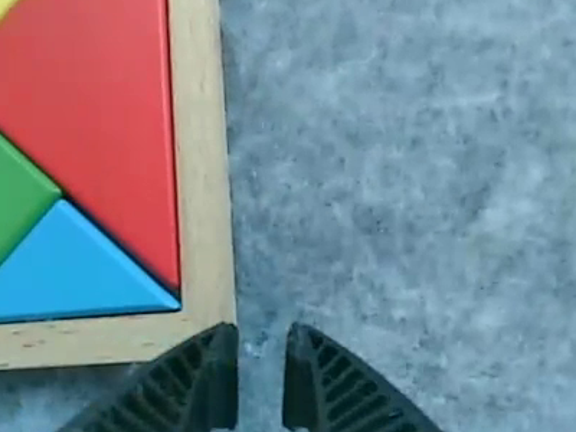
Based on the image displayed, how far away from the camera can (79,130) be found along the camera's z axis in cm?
14.0

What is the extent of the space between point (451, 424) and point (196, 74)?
9.1cm

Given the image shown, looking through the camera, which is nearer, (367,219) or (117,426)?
(117,426)

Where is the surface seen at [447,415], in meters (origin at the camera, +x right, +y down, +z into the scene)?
(0.033, 0.041, 0.135)

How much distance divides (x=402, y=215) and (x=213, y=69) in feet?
0.170

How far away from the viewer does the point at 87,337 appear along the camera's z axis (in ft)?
0.445

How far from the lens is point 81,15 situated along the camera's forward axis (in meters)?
0.143

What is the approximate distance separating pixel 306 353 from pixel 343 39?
7.2cm

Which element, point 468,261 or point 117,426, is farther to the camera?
point 468,261

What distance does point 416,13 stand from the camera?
14.6 cm

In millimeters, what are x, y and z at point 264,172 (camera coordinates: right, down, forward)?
(-5, -10, 145)

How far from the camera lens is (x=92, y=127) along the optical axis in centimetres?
14.0

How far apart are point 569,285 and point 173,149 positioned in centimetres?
8.7

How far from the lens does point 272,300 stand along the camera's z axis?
141 mm

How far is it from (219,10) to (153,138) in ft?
0.118

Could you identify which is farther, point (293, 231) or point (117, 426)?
point (293, 231)

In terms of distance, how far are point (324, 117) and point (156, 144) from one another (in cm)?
3.8

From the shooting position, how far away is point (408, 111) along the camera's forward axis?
0.143 m

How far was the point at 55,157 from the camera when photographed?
0.140 meters

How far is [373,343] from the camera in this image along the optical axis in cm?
13.8

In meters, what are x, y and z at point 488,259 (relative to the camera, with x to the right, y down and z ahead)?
(0.042, 0.009, 0.138)
